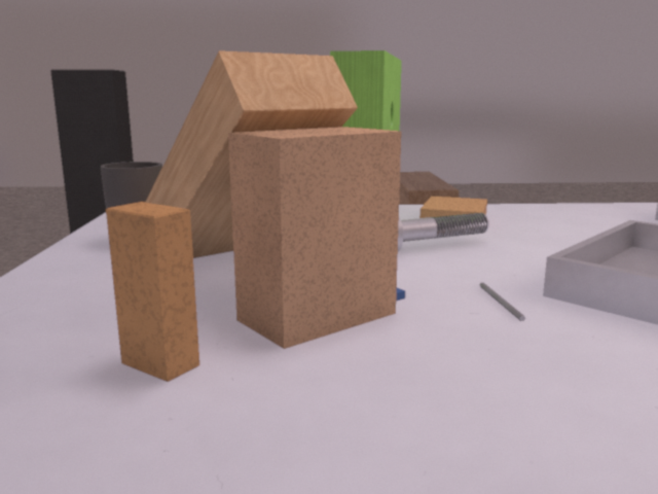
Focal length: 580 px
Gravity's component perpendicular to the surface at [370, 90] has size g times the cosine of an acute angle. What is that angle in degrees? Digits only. 90
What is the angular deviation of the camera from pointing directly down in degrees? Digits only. 75
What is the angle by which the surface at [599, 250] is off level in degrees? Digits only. 90
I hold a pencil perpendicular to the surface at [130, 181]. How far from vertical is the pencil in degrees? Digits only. 89
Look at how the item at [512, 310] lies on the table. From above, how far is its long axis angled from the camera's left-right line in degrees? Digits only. 82
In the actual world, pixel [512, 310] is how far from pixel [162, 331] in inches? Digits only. 8.6
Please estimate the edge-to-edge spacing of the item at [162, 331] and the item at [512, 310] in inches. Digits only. 7.7
